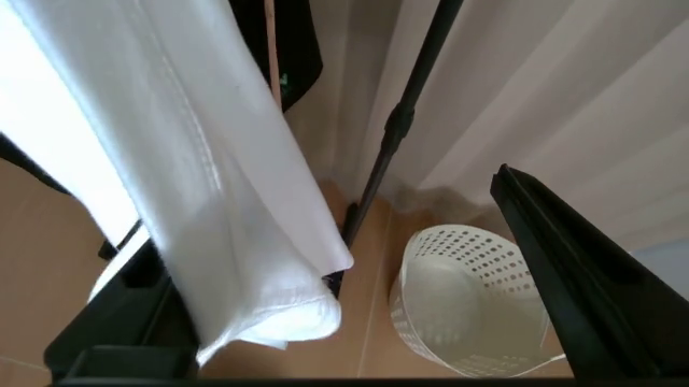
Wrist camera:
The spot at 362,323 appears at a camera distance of 1.169 metres.
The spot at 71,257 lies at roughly 1.147 metres from the camera.
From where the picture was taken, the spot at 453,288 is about 1.220 metres away.
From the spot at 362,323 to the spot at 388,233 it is 0.334 metres.
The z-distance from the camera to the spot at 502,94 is 0.707 metres.
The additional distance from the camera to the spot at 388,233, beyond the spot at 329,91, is 0.441 metres.
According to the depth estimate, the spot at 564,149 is 0.821 metres from the camera.
